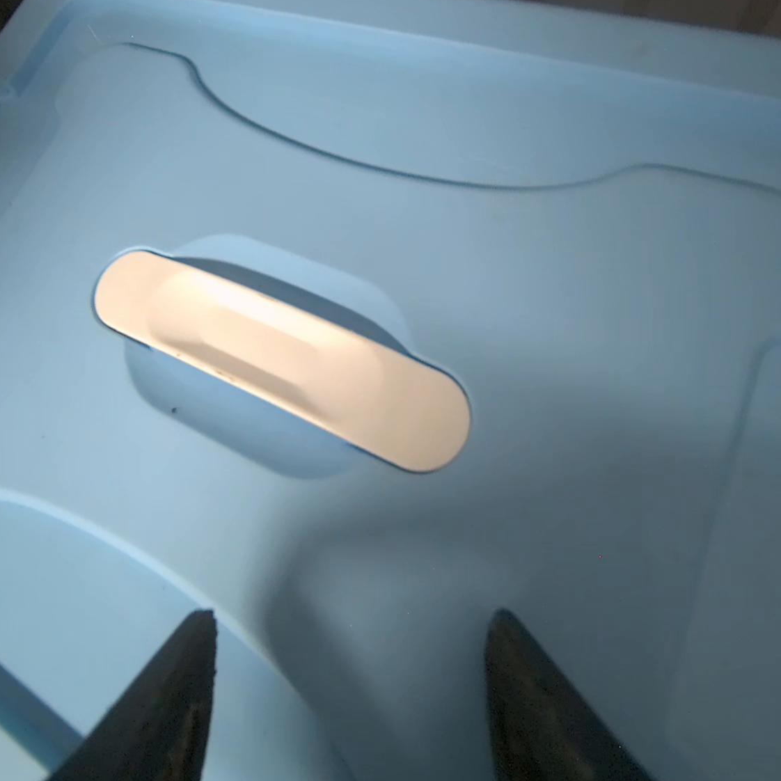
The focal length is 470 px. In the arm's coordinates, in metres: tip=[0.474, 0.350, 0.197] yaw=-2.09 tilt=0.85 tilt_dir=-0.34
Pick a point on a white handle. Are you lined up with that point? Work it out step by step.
White handle: at (285, 361)
Where the gripper would land if lowered vertically: (350, 632)
Error right in the image ≈ -0.016 m
Error up in the image ≈ 0.059 m
Image right, in the arm's axes = (cos(yaw), sin(yaw)) = (cos(-2.09), sin(-2.09)) = (-0.496, -0.868)
Image up, in the arm's axes = (-sin(yaw), cos(yaw)) = (0.868, -0.496)
Move = error right · image right + error up · image up = -0.016 · (-0.496, -0.868) + 0.059 · (0.868, -0.496) = (0.059, -0.015) m
New position = tip + move = (0.474, 0.350) + (0.059, -0.015) = (0.533, 0.335) m
Length of the move = √(0.059² + (-0.015)²) = 0.061 m
Lined up (within 0.02 m)? 0.061 ≥ 0.02, so no
